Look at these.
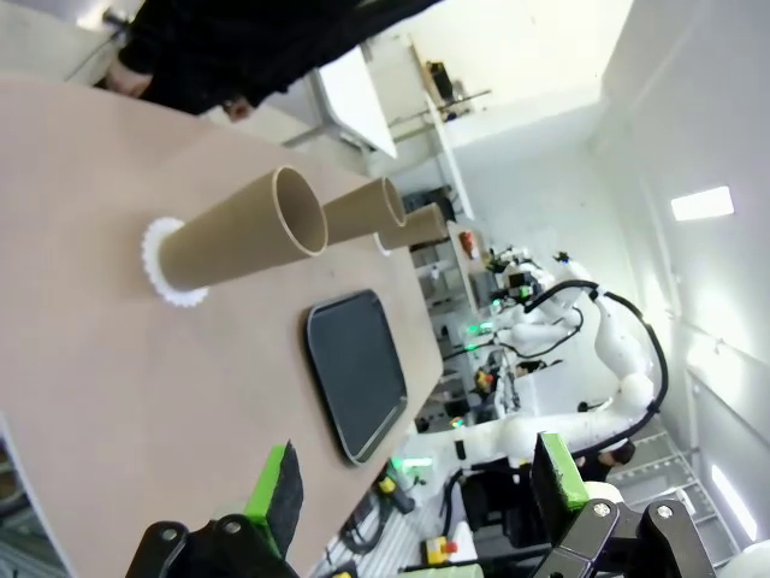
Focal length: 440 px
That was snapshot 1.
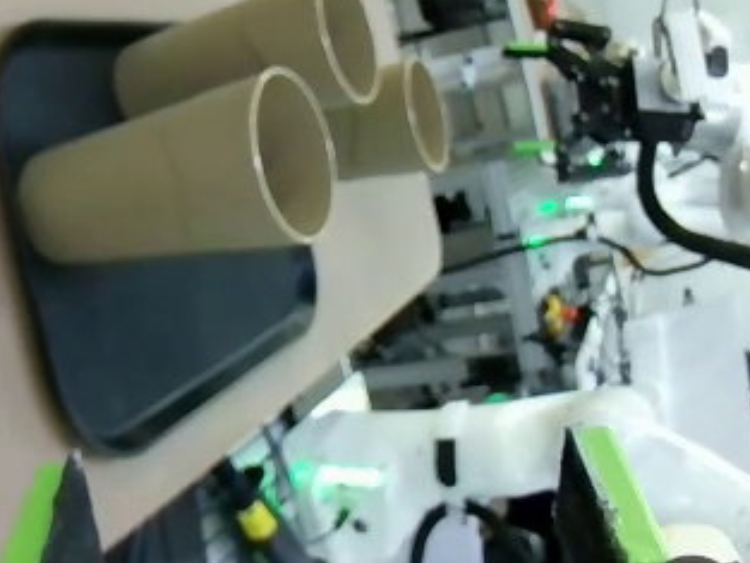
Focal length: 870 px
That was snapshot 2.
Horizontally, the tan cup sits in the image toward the left.
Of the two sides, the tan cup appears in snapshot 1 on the left.
